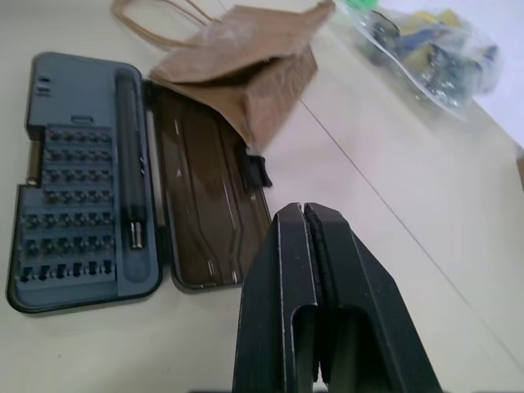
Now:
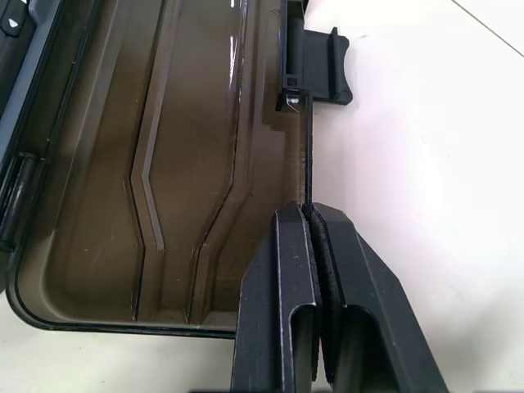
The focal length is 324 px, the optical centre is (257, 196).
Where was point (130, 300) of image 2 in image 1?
[209, 268]
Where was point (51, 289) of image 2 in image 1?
[180, 257]
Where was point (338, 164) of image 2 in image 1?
hidden
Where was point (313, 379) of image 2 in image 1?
on the gripper
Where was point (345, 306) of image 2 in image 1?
on the gripper
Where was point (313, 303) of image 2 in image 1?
on the gripper
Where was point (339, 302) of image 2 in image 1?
on the gripper
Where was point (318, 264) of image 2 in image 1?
on the gripper
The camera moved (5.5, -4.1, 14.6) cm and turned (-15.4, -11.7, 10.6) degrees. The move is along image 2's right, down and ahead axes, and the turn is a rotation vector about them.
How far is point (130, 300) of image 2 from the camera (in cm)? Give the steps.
Match in image 1: (209, 268)
Lens distortion: small
With the camera's turn undone = (209, 268) rotated by (15.4, 11.7, -10.6) degrees = (282, 181)
Disparity in x = 282 - 130 = 152 px
Pixels from centre = 282 - 257 = 25 px
Depth = (focal length * move right - pixels from centre * move ahead) / disparity = (324 * 5.5 - 25 * 14.6) / 152 = (1782 - 365) / 152 = 1417 / 152 = 9.3 cm
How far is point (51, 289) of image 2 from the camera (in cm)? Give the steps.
Match in image 1: (180, 257)
Lens distortion: small
With the camera's turn undone = (180, 257) rotated by (15.4, 11.7, -10.6) degrees = (252, 175)
Disparity in x = 252 - 51 = 201 px
Pixels from centre = 252 - 257 = -5 px
Depth = (focal length * move right - pixels from centre * move ahead) / disparity = (324 * 5.5 - (-5) * 14.6) / 201 = (1782 - (-73)) / 201 = 1855 / 201 = 9.2 cm
